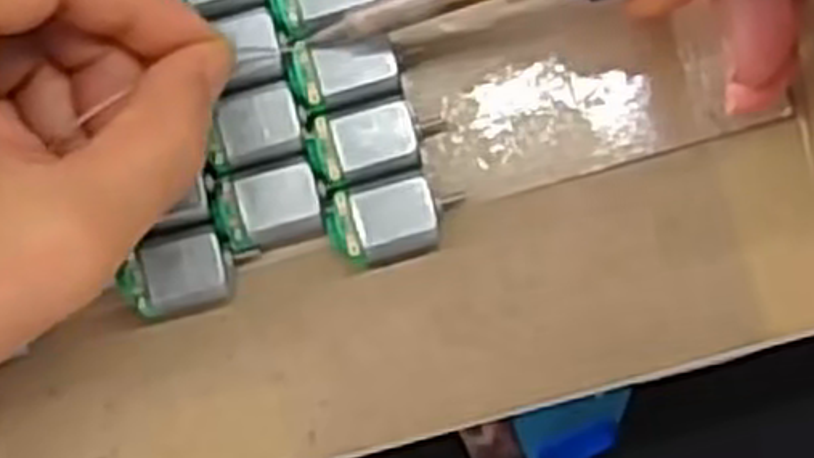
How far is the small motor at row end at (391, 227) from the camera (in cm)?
31.2
